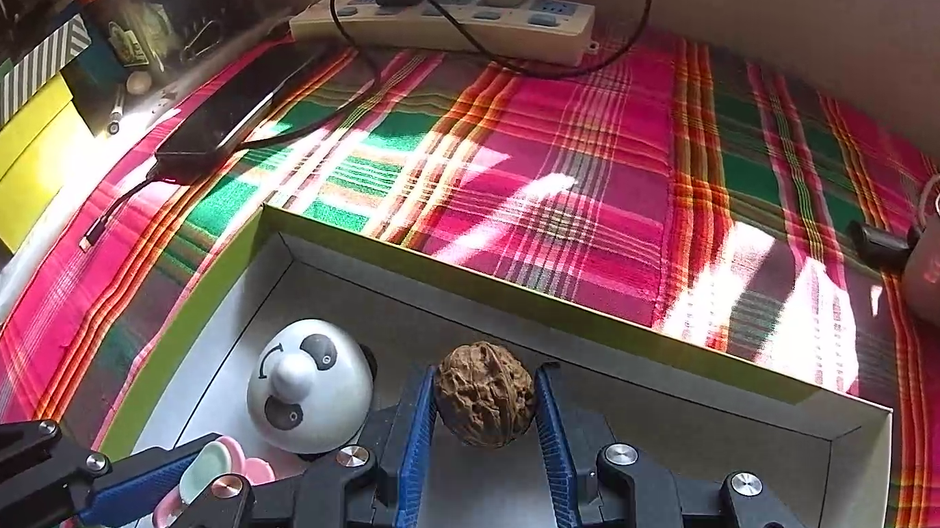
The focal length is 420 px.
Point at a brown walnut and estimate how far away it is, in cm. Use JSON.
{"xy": [484, 396], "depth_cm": 10.4}
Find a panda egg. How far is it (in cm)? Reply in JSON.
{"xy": [312, 384], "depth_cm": 11.8}
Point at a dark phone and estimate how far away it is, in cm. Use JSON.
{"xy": [237, 111], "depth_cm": 23.0}
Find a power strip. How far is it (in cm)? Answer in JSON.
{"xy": [442, 20], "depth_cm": 26.4}
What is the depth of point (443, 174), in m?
0.195
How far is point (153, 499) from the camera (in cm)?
8.2
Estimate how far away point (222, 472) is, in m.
0.094
